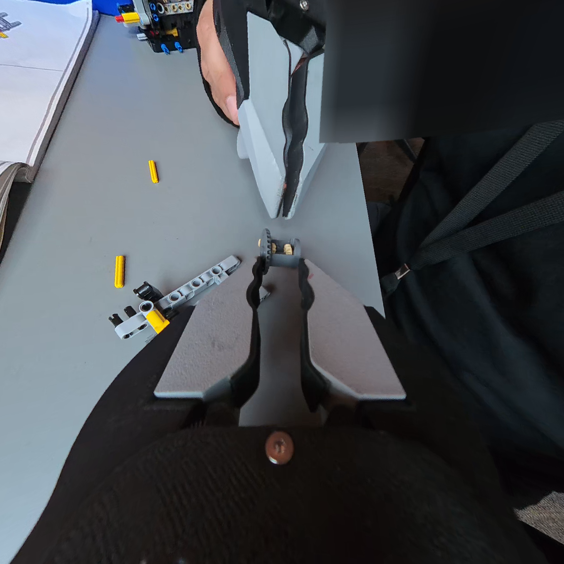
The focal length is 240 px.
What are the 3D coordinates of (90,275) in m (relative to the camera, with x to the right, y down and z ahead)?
(-0.129, -0.004, 0.159)

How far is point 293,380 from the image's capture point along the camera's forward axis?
5.96 inches

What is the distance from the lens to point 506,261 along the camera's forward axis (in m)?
0.169

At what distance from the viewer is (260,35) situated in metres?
0.126

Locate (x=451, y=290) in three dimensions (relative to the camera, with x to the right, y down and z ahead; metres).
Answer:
(0.144, 0.007, 0.200)

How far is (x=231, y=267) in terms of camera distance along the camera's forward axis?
0.170 meters

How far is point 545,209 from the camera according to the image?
145mm

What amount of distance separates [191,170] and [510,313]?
27.7cm

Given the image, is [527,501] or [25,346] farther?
[527,501]

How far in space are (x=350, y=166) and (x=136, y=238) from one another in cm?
21.1

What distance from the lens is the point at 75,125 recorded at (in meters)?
0.211

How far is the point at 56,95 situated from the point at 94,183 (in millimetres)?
109

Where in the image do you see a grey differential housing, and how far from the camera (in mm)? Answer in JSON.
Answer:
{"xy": [282, 250], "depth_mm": 155}

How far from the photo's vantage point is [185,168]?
21.0cm

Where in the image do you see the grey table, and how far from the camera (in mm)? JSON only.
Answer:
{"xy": [122, 122], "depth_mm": 221}

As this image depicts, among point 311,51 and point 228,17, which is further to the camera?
point 311,51

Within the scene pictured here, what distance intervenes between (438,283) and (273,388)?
0.552 feet

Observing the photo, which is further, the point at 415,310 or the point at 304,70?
the point at 415,310

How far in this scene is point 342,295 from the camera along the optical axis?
0.100 meters

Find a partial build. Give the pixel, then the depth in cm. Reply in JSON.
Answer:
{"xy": [162, 24], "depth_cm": 26.7}
